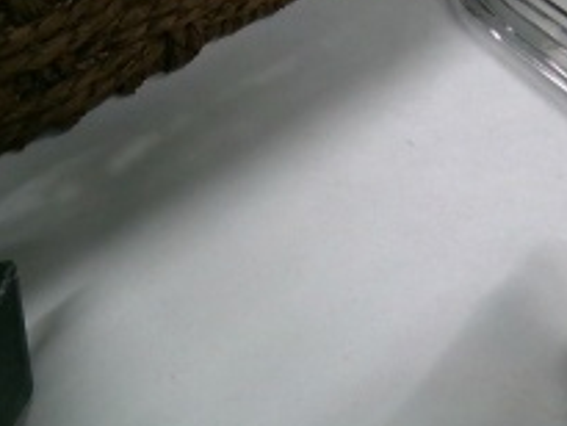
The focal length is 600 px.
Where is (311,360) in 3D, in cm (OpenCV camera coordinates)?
(0.4, 2.4, 9.7)

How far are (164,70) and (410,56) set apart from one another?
0.052m

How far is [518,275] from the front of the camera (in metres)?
0.106

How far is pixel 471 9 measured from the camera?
0.452ft

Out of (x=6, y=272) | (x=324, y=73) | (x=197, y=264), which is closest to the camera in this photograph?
(x=6, y=272)

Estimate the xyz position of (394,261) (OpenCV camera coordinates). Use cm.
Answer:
(1.9, 0.9, 10.6)

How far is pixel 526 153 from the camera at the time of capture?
0.394ft

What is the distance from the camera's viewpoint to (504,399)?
0.095m

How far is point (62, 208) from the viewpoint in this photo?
4.27 inches

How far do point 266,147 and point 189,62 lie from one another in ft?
0.088

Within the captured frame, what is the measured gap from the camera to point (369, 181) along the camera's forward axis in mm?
115

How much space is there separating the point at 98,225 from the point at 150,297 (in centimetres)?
1.8

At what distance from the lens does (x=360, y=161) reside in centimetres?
11.7

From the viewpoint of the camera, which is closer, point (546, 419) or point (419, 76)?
point (546, 419)

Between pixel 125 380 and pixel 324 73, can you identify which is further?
pixel 324 73

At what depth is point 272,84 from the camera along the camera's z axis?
0.413 feet

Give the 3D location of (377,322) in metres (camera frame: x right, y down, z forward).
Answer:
(0.016, 0.018, 0.101)

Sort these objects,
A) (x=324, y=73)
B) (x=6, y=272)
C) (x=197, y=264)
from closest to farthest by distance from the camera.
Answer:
1. (x=6, y=272)
2. (x=197, y=264)
3. (x=324, y=73)

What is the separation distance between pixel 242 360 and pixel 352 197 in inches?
1.46

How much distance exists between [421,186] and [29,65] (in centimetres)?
7.3

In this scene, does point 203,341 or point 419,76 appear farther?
point 419,76

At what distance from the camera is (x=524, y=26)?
0.448 feet
